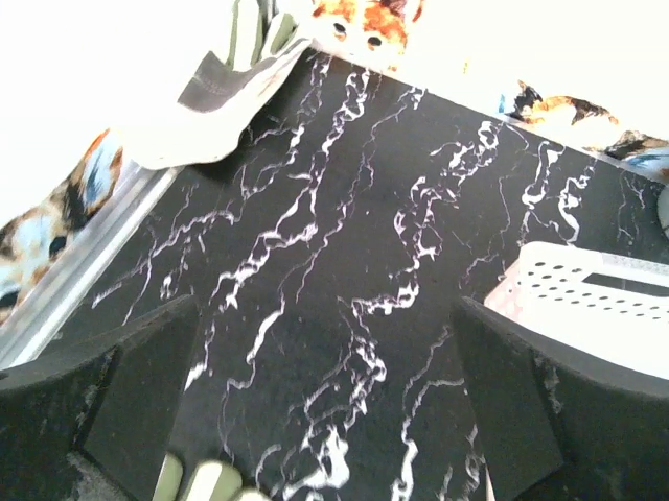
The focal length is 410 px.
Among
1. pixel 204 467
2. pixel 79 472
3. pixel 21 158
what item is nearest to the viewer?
pixel 79 472

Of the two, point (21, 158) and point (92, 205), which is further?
point (92, 205)

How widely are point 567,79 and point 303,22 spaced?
1.041 ft

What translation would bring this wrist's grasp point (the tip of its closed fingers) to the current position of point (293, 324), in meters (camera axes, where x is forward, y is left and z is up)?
(0.192, 0.027, -0.040)

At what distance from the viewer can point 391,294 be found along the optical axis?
36.3 centimetres

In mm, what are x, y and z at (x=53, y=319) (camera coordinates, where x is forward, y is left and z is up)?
(329, 221, -53)

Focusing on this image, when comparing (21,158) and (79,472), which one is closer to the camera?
(79,472)

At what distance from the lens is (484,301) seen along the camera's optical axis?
363mm

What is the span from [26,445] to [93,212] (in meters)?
0.400

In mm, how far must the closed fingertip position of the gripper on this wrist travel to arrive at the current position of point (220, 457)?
204

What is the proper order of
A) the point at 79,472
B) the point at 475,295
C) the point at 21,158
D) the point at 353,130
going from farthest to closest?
1. the point at 353,130
2. the point at 475,295
3. the point at 21,158
4. the point at 79,472

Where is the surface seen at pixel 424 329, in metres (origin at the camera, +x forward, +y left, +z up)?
(0.352, -0.084, -0.065)

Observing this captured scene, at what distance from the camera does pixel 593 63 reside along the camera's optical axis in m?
0.425

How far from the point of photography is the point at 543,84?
1.519 ft

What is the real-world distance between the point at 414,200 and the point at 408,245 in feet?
0.176

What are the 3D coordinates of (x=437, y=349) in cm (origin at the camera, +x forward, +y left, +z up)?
(34.5, -9.3, -8.0)

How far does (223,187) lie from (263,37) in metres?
0.225

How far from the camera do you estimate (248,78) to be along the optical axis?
44.7 centimetres

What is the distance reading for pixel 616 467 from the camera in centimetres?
6.5

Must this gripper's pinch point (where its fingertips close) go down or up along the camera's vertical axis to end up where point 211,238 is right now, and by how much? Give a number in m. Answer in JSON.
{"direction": "up", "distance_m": 0.033}

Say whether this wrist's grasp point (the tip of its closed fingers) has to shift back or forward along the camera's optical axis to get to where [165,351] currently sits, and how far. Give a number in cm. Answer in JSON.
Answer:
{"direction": "back", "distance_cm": 2.9}

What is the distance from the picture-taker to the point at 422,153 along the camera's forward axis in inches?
17.43

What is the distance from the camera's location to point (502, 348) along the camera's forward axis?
107 millimetres

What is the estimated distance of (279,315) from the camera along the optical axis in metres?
0.344

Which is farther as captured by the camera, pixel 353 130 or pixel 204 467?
pixel 353 130

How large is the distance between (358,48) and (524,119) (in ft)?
0.739

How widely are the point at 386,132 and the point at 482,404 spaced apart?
1.237ft
